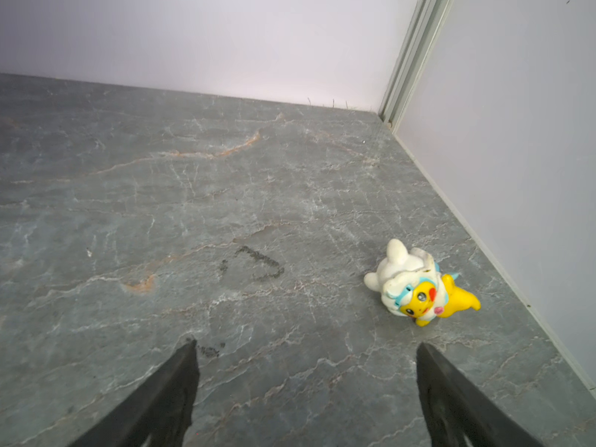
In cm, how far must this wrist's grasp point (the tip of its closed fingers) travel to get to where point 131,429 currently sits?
5.4

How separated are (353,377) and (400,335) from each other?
4.8 cm

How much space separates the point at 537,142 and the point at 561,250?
0.102 metres

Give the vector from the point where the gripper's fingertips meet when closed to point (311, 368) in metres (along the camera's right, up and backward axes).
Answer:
(0.006, -0.038, -0.064)

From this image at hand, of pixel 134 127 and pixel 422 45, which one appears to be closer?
pixel 134 127

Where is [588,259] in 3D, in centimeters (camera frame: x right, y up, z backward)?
(25.3, -2.9, -21.0)

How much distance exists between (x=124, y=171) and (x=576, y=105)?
42.3cm

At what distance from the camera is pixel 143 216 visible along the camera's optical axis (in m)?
0.216

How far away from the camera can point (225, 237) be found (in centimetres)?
21.5

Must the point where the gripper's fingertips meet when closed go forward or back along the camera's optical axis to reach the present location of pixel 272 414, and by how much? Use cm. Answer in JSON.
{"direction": "forward", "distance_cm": 4.7}

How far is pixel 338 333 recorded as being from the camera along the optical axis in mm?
177

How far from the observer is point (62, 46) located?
34.3 centimetres

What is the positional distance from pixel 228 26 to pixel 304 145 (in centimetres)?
20.9

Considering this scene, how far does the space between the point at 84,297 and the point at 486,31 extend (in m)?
0.472

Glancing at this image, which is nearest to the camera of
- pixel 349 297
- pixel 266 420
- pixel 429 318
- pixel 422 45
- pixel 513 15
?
pixel 266 420

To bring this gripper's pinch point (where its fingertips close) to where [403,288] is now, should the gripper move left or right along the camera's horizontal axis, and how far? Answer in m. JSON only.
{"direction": "right", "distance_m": 0.067}

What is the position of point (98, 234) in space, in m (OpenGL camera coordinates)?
(-0.153, -0.008, -0.198)

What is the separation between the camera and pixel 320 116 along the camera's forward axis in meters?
0.394

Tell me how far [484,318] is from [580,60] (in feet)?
0.765

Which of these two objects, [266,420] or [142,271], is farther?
[142,271]

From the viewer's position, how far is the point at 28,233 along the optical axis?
0.190 metres

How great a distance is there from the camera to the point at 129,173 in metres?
0.246

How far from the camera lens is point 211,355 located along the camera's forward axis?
156 mm

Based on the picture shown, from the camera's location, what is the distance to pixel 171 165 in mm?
263

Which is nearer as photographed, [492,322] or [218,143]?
[492,322]

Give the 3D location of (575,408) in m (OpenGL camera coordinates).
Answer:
(0.189, -0.118, -0.167)

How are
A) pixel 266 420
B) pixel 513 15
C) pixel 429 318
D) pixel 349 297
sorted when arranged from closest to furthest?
1. pixel 266 420
2. pixel 429 318
3. pixel 349 297
4. pixel 513 15
